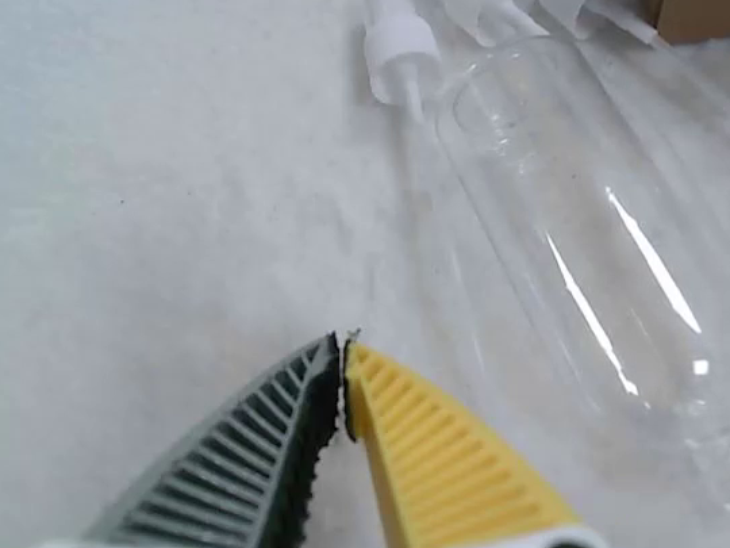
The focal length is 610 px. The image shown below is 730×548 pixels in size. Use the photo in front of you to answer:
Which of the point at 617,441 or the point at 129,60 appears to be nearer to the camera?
the point at 617,441

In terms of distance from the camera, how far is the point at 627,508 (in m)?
0.139

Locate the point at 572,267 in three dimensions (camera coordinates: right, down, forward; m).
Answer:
(0.055, -0.002, 0.159)

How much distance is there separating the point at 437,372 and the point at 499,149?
6.8cm

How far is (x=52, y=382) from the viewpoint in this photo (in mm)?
205

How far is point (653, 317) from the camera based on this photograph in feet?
0.488

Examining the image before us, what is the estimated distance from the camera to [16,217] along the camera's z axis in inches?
9.36

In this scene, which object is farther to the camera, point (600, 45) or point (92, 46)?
point (92, 46)

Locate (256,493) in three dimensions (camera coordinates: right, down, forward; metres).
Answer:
(-0.016, 0.032, 0.091)

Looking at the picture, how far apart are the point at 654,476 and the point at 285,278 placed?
112mm

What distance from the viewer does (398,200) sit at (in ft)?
0.603

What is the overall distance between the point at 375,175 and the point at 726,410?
11.3 centimetres

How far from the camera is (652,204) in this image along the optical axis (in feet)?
0.517

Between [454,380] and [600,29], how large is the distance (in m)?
0.113

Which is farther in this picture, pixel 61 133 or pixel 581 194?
pixel 61 133

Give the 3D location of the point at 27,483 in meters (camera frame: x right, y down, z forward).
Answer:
(-0.105, 0.065, 0.196)

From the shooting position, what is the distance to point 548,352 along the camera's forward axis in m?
0.155

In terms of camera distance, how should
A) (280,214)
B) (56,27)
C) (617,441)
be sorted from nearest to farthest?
(617,441)
(280,214)
(56,27)

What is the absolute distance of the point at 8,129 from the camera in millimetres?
257

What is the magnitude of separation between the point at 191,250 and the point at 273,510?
13.2cm

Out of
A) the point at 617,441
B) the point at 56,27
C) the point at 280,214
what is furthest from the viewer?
the point at 56,27

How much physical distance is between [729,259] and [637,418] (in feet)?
0.148

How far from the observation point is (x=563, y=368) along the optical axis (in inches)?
6.01
